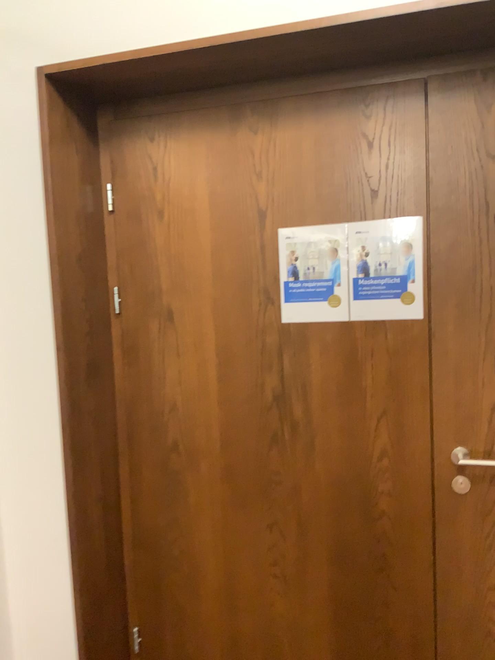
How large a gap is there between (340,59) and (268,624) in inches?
70.0

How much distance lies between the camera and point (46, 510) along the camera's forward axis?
1.73m

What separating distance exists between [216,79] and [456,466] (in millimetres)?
1374

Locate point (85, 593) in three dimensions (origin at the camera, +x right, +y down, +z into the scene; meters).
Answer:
(-0.52, 0.87, 1.76)

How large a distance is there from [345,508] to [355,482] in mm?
95

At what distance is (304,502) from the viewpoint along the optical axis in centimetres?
177

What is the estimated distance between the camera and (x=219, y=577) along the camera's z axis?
6.16ft

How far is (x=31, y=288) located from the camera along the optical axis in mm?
1676

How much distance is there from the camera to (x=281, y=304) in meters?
1.74

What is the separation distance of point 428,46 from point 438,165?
315mm

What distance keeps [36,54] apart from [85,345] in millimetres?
888

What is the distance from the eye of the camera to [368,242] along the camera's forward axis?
165 cm

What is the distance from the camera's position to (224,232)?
1755 millimetres

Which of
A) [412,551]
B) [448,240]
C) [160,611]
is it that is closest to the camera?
[448,240]

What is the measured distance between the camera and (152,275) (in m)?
1.87

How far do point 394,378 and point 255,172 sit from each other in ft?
2.52

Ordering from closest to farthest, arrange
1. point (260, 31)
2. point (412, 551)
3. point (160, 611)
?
point (260, 31) → point (412, 551) → point (160, 611)

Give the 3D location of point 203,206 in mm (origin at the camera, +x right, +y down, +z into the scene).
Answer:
(-138, -377, 1771)

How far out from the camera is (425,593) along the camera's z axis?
1.71 m

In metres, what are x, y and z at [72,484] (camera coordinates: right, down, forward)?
(-0.54, 0.50, 1.70)

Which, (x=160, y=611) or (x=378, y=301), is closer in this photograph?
(x=378, y=301)

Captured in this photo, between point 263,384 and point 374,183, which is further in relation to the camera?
point 263,384
